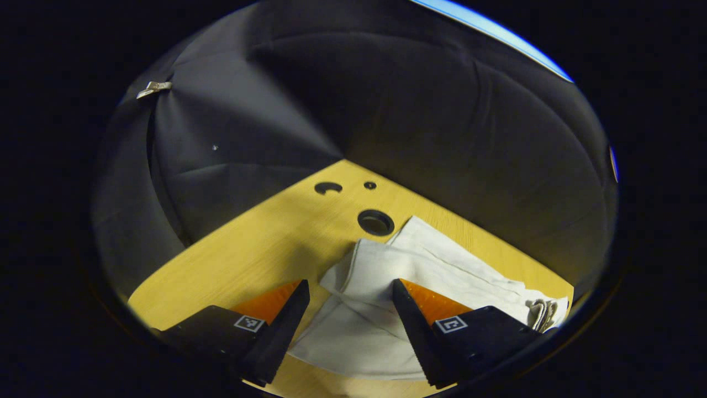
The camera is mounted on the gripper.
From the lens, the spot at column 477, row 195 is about 0.225 meters away.
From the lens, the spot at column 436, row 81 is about 0.138 meters away.
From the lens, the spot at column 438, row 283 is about 0.150 meters away.
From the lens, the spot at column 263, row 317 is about 0.074 meters away.
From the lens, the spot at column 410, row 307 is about 0.097 meters away.
